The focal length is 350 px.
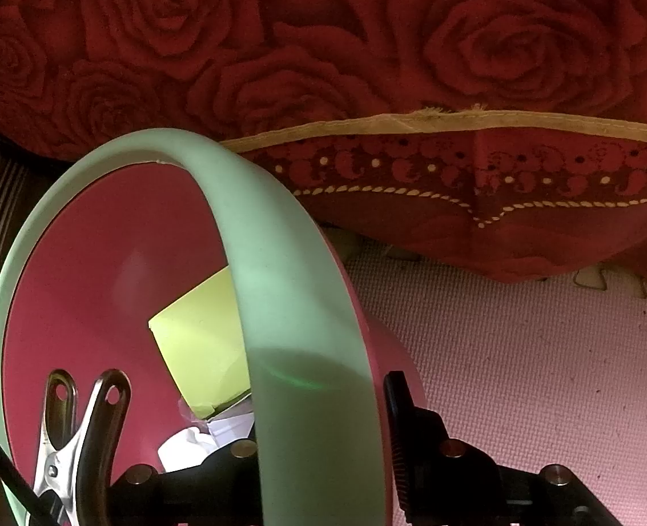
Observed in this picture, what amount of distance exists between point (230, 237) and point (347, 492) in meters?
0.064

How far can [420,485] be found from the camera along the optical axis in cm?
6.8

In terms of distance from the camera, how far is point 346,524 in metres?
0.054

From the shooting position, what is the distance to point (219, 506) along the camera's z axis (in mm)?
63

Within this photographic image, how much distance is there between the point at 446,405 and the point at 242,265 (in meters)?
0.193

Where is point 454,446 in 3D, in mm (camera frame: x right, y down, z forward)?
(33, 47, 77)

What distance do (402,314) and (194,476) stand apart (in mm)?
201

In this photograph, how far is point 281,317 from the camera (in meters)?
0.076

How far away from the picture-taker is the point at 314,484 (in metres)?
0.058

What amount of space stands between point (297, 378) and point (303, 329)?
1.1 cm

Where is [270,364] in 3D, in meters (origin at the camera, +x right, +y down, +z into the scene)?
(-0.011, 0.021, 0.071)

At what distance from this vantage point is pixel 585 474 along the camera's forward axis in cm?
15.4

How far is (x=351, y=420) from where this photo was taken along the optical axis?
0.067m

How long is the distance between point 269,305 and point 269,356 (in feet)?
0.038

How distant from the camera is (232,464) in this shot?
0.076 m

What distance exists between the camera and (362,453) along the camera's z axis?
0.208 ft

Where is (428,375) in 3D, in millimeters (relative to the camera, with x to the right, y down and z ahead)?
(72, 78, 228)
